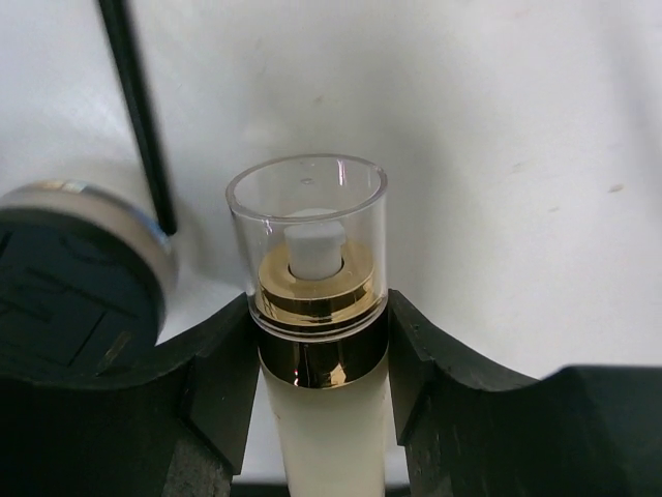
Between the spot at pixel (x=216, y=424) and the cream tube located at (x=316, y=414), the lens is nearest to the spot at pixel (x=216, y=424).
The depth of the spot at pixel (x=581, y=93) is 124 mm.
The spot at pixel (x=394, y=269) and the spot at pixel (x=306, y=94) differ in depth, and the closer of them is the spot at pixel (x=306, y=94).
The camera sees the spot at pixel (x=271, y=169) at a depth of 124 mm.
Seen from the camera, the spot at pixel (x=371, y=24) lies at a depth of 108 mm.
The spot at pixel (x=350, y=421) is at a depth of 135 mm.
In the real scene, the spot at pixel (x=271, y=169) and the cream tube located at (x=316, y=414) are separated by 79 mm, point to point.
